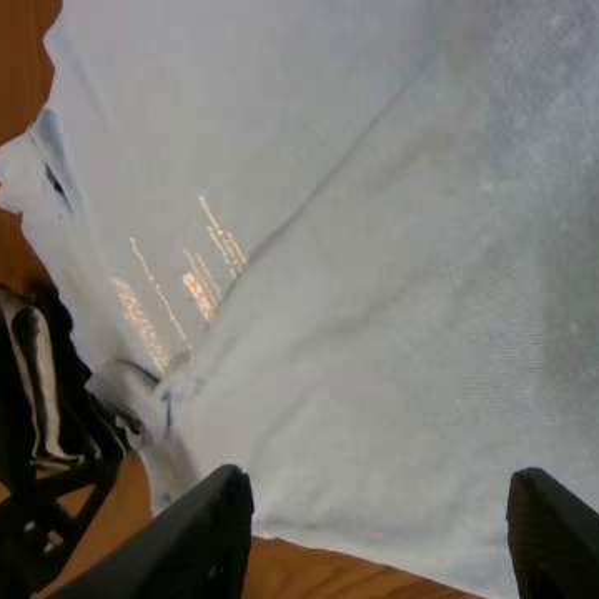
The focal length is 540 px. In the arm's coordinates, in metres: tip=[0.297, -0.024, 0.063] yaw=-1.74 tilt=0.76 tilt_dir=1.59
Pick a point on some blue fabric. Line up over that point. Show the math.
Blue fabric: pixel (549, 248)
Going straight down, the gripper lands at: (573, 320)
Offset right in the image ≈ -0.009 m
Offset up in the image ≈ 0.018 m
Image right, in the arm's axes = (cos(yaw), sin(yaw)) = (cos(-1.74), sin(-1.74)) = (-0.168, -0.986)
Image up, in the arm's axes = (-sin(yaw), cos(yaw)) = (0.986, -0.168)
Move = offset right × image right + offset up × image up = -0.009 × (-0.168, -0.986) + 0.018 × (0.986, -0.168) = (0.019, 0.006) m
New position = tip + move = (0.297, -0.024) + (0.019, 0.006) = (0.316, -0.018) m
Length of the move = √(0.019² + 0.006²) = 0.01992 m
Lined up before moving (within 0.02 m)? 0.01992 < 0.02, so yes
